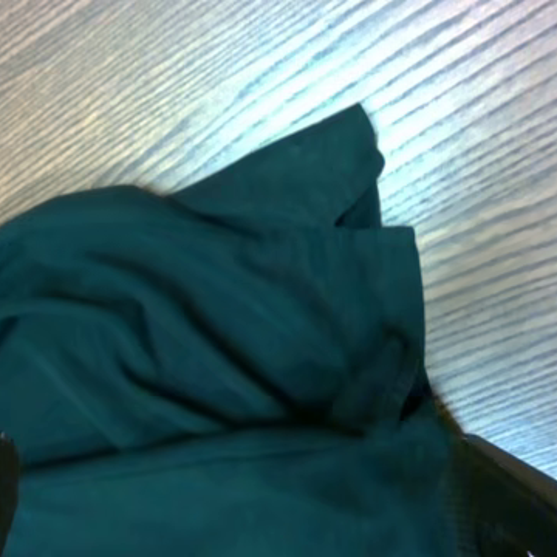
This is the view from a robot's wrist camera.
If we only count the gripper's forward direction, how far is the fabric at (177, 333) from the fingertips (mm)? 186
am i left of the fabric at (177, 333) No
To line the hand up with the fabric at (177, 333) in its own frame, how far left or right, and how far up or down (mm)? left by 32; down by 84
